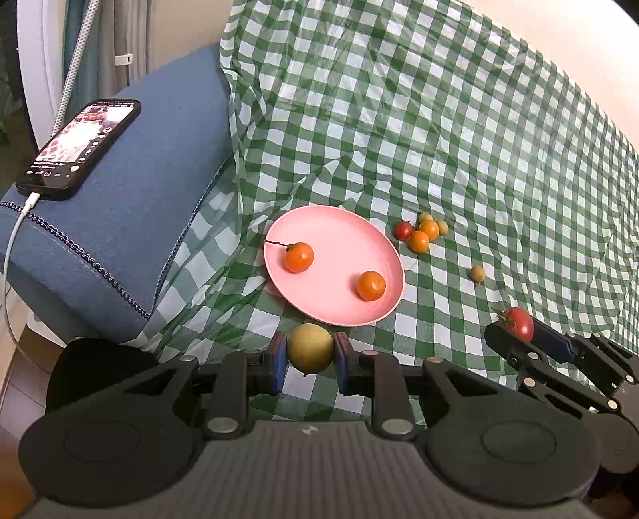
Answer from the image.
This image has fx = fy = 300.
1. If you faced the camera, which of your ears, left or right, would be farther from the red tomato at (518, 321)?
Right
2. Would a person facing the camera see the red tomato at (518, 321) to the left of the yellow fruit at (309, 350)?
Yes
